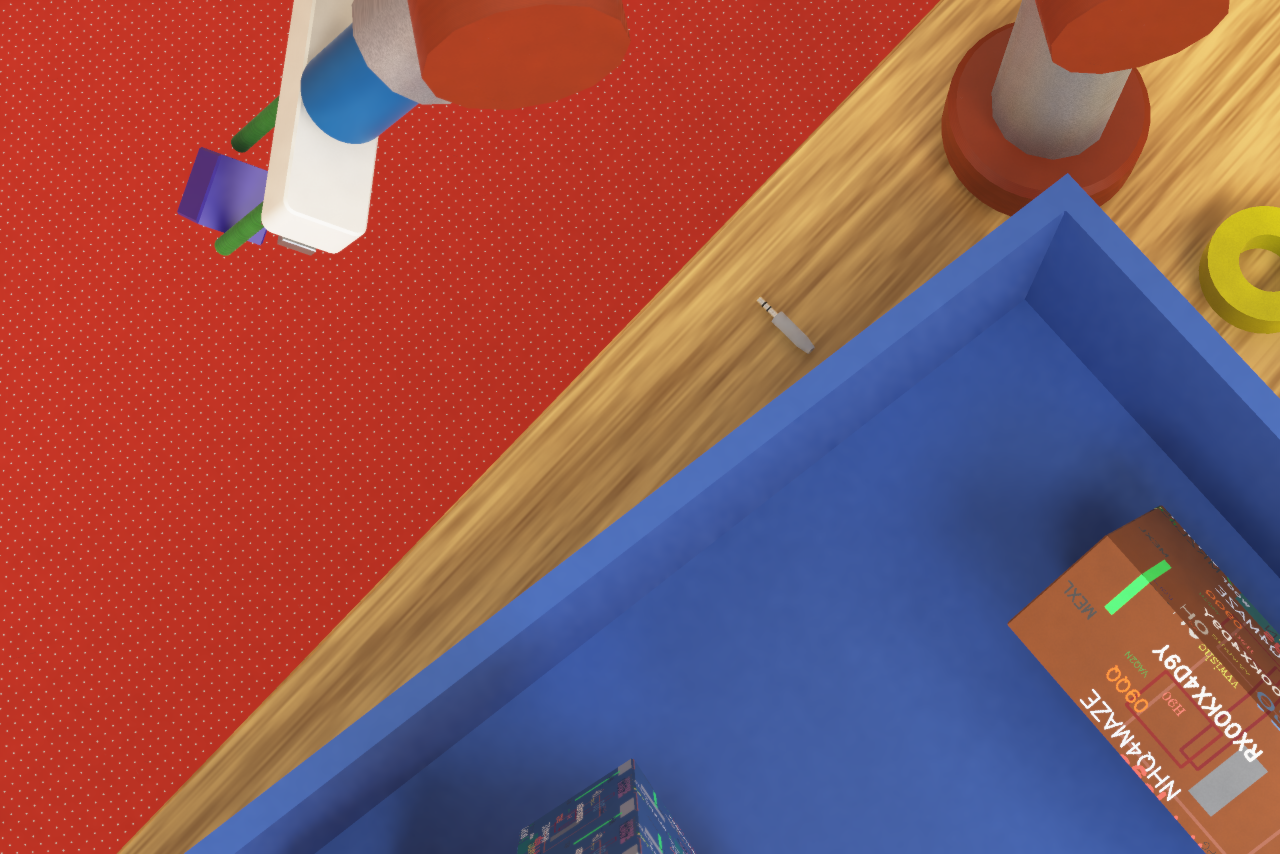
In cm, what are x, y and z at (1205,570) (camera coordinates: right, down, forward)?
(27.0, 6.8, 100.6)

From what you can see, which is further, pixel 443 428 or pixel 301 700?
pixel 443 428

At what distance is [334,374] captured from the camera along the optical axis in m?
2.079

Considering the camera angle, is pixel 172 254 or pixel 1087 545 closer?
pixel 1087 545

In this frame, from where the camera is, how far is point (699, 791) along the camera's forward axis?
3.380 ft

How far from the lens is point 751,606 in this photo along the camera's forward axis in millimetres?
1058

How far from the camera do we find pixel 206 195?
0.994 meters

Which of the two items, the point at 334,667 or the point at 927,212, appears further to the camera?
the point at 927,212

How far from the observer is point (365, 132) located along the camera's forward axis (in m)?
0.910

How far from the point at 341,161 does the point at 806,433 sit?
10.10 inches

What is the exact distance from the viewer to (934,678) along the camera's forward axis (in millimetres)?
1046

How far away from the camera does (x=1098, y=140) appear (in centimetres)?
109.8

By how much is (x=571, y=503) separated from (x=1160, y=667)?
0.308 meters

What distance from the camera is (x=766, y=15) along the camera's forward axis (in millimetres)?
2194

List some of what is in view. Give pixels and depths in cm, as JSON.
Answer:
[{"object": "cube", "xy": [222, 192], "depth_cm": 99.6}]

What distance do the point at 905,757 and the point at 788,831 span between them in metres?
0.068

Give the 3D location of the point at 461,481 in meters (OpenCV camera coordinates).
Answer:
(-0.173, 0.053, 2.045)

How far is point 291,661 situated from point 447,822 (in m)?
0.995
